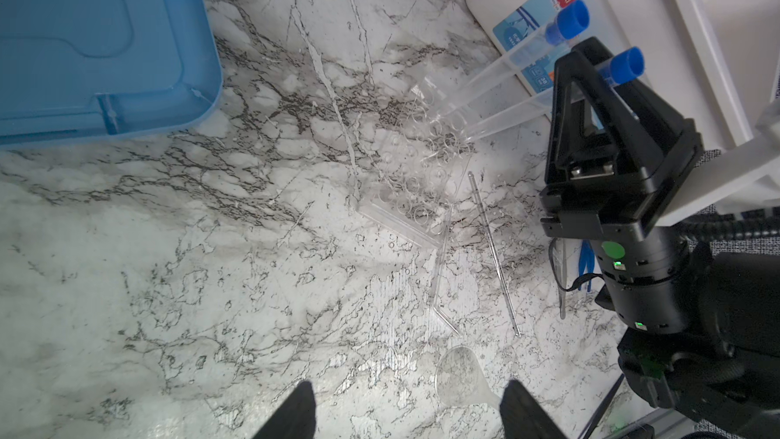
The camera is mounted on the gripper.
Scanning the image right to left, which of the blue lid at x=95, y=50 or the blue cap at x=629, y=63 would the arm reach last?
The blue lid
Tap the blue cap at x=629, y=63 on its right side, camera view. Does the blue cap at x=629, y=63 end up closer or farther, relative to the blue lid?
Closer
